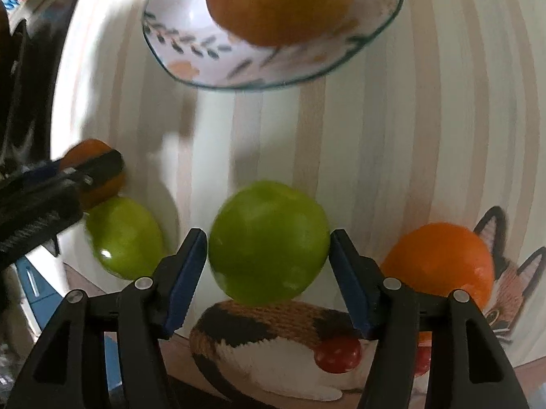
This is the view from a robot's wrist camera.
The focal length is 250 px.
1. The green apple located at (269,237) — how wide is it in reality? Answer in a sentence.
To fit around the green apple located at (269,237), the fingers should spread 4.8 cm.
2. Given the striped cloth located at (466,110) and the orange located at (88,149), return the one closer to the camera. Answer in a sentence.
In the comparison between the striped cloth located at (466,110) and the orange located at (88,149), the closer to the camera is the striped cloth.
3. Depth of the green apple located at (269,237) from the viewer? Answer in a sentence.
The z-distance from the camera to the green apple located at (269,237) is 8.9 cm.
